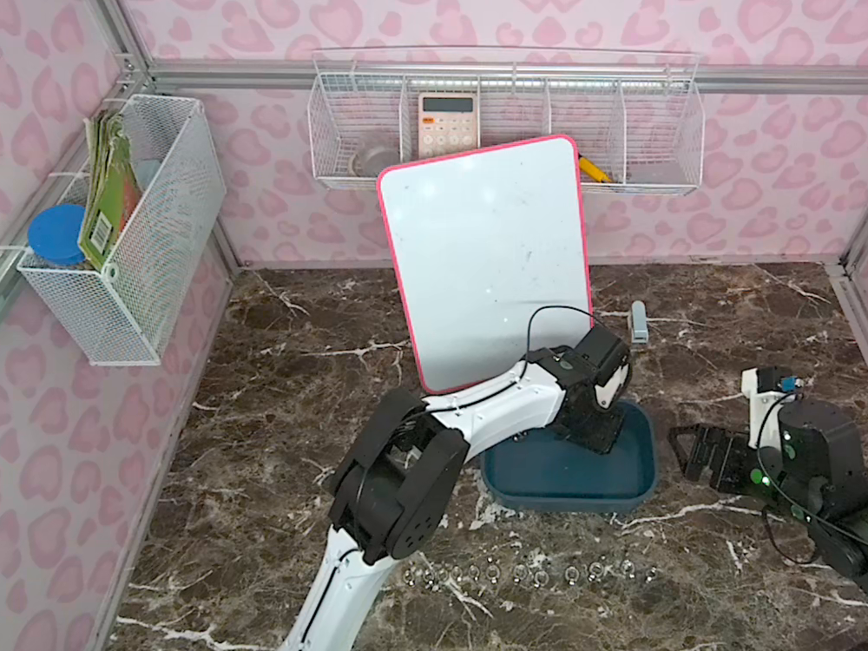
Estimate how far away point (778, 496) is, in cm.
65.4
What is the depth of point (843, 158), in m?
1.102
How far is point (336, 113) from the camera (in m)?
1.001
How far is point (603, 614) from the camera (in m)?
0.835
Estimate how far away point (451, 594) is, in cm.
84.9
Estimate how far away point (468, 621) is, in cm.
82.9
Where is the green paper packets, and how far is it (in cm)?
(122, 200), 74.7 cm
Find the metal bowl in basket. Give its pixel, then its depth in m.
(366, 162), 0.947 m
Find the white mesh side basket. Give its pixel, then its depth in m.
(127, 312), 0.742 m
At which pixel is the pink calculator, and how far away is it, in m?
(447, 121), 0.961 m
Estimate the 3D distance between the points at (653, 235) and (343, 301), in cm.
59.2
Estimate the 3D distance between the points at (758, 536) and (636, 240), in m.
0.577
